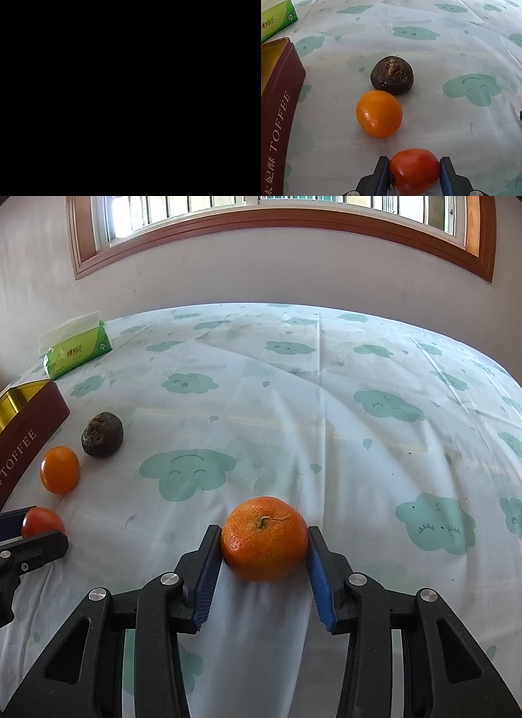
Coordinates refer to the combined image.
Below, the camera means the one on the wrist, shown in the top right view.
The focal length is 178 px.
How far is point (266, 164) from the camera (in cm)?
9.5
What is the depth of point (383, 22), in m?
0.25
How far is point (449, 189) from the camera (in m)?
0.09
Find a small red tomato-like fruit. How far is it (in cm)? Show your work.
Location: (415, 171)
Edges: (391, 177), (439, 165)
Span in pixels = √((439 - 391)² + (177 - 165)²) = 49 px
Actual span ≈ 3.1 cm
Depth = focal length · actual span / span in pixels = 178 · 3.1 / 49 = 11.3 cm
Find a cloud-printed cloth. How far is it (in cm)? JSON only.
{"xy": [473, 41], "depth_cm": 23.6}
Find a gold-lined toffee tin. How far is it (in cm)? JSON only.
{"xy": [272, 128], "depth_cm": 11.0}
